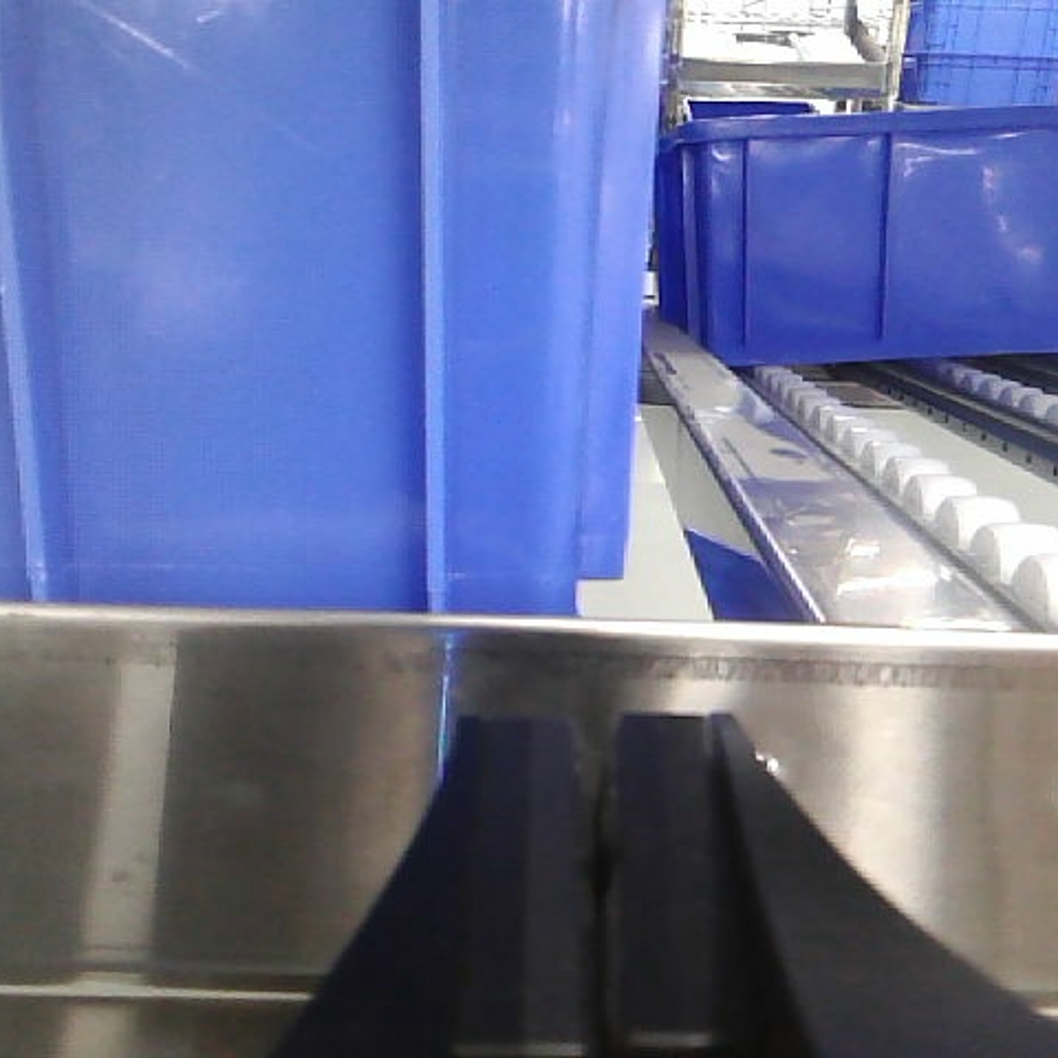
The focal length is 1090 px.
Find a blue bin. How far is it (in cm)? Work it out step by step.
Location: (1021, 230)
Opposite edges: (973, 111), (982, 354)
Size in the image = √((982 − 973)² + (354 − 111)²) = 243 px
True size ≈ 16.5 cm
Depth = focal length × true size / size in the image = 1090 × 16.5 / 243 = 74.0 cm
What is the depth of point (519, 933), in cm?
7.7
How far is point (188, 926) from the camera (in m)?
0.207
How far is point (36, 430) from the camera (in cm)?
20.5
